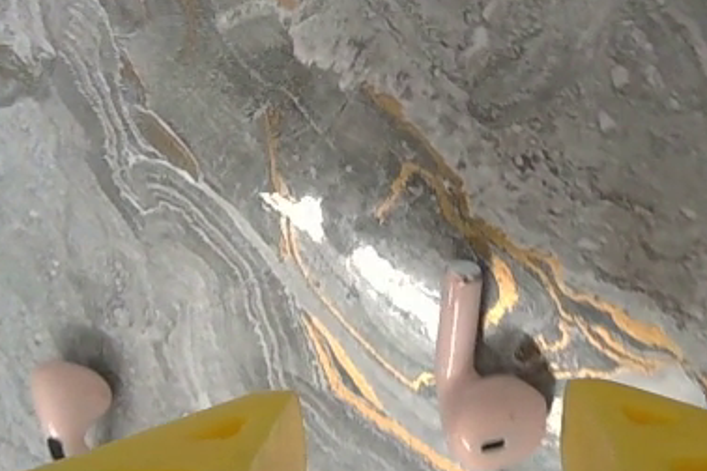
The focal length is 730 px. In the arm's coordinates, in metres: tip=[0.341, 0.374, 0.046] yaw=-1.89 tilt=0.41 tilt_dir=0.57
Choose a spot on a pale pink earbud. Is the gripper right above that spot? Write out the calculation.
Pale pink earbud: pixel (492, 415)
Where the gripper would land: (476, 341)
Offset right in the picture ≈ 0.003 m
Offset up in the picture ≈ -0.013 m
Picture right, in the arm's axes = (cos(yaw), sin(yaw)) = (cos(-1.89), sin(-1.89)) = (-0.314, -0.949)
Picture up, in the arm's axes = (-sin(yaw), cos(yaw)) = (0.949, -0.314)
Move = offset right · picture right + offset up · picture up = 0.003 · (-0.314, -0.949) + (-0.013) · (0.949, -0.314) = (-0.013, 0.001) m
New position = tip + move = (0.341, 0.374) + (-0.013, 0.001) = (0.328, 0.375) m
Length of the move = √((-0.013)² + 0.001²) = 0.013 m
Lined up (within 0.02 m)? 0.013 < 0.02, so yes
